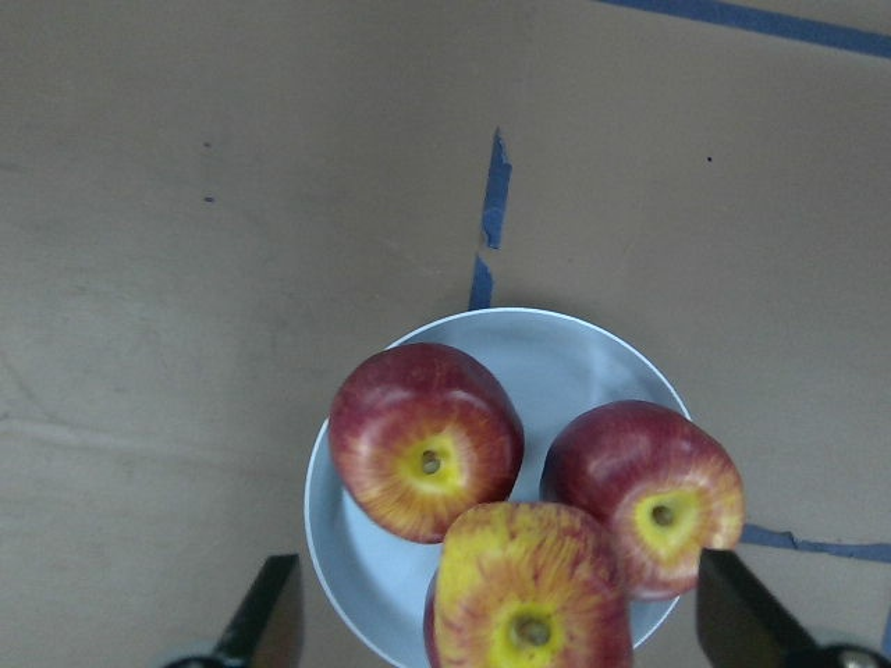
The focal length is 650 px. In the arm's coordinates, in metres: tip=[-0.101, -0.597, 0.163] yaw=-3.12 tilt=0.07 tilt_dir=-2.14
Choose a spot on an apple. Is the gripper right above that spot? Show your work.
Apple: at (425, 427)
Where the gripper would land: (482, 514)
Error right in the image ≈ -0.018 m
Error up in the image ≈ 0.020 m
Image right, in the arm's axes = (cos(yaw), sin(yaw)) = (cos(-3.12), sin(-3.12)) = (-1.000, -0.022)
Image up, in the arm's axes = (-sin(yaw), cos(yaw)) = (0.022, -1.000)
Move = error right × image right + error up × image up = -0.018 × (-1.000, -0.022) + 0.020 × (0.022, -1.000) = (0.018, -0.020) m
Goal = tip + move = (-0.101, -0.597) + (0.018, -0.020) = (-0.083, -0.617) m
Length of the move = √(0.018² + (-0.020)²) = 0.027 m
Lined up (within 0.02 m)? 0.027 ≥ 0.02, so no
